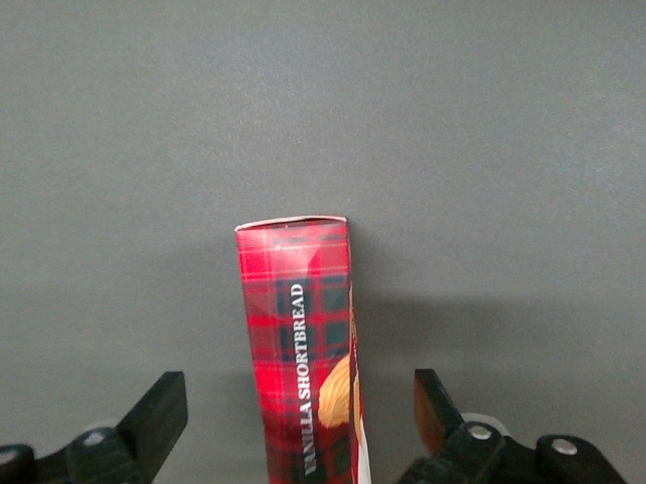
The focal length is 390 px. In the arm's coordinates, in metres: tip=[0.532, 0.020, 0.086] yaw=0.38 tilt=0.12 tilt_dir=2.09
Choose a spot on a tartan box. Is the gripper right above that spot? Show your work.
Tartan box: pixel (298, 342)
Spot straight below the gripper: (296, 372)
Error right in the image ≈ 0.002 m
Error up in the image ≈ 0.018 m
Image right, in the arm's axes = (cos(yaw), sin(yaw)) = (cos(0.38), sin(0.38)) = (0.929, 0.371)
Image up, in the arm's axes = (-sin(yaw), cos(yaw)) = (-0.371, 0.929)
Move = error right × image right + error up × image up = 0.002 × (0.929, 0.371) + 0.018 × (-0.371, 0.929) = (-0.005, 0.017) m
New position = tip + move = (0.532, 0.020) + (-0.005, 0.017) = (0.527, 0.037) m
Distance to move = √((-0.005)² + 0.017²) = 0.018 m
Lined up (within 0.02 m)? 0.018 < 0.02, so yes
